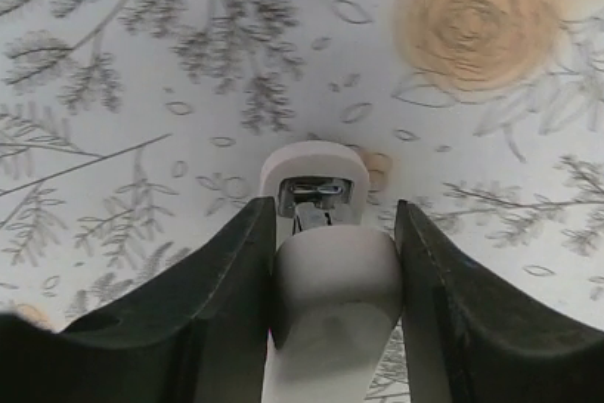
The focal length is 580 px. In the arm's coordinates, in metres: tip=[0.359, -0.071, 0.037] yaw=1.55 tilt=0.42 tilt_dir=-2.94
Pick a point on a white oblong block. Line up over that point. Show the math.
White oblong block: at (335, 273)
Where the gripper would land: (337, 212)
Error right in the image ≈ 0.003 m
Error up in the image ≈ 0.005 m, after correcting for the viewing angle (in raw pixels, the point is below the landing spot)
Image right, in the arm's axes = (cos(yaw), sin(yaw)) = (cos(1.55), sin(1.55)) = (0.021, 1.000)
Image up, in the arm's axes = (-sin(yaw), cos(yaw)) = (-1.000, 0.021)
Move = error right * image right + error up * image up = 0.003 * (0.021, 1.000) + 0.005 * (-1.000, 0.021) = (-0.005, 0.003) m
Goal = tip + move = (0.359, -0.071) + (-0.005, 0.003) = (0.354, -0.068) m
Distance to move = sqrt((-0.005)^2 + 0.003^2) = 0.006 m
Lined up to begin with (within 0.02 m)? 0.006 < 0.02, so yes
